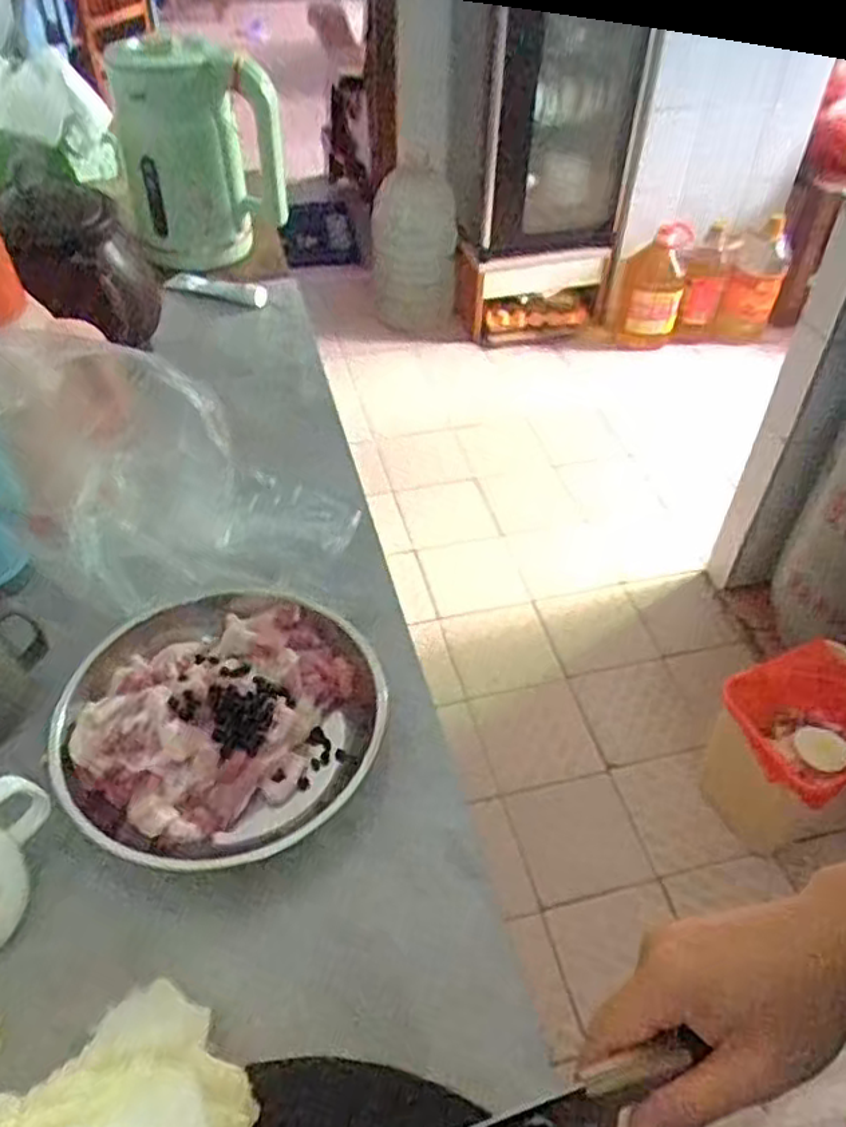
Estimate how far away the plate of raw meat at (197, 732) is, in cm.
58.4
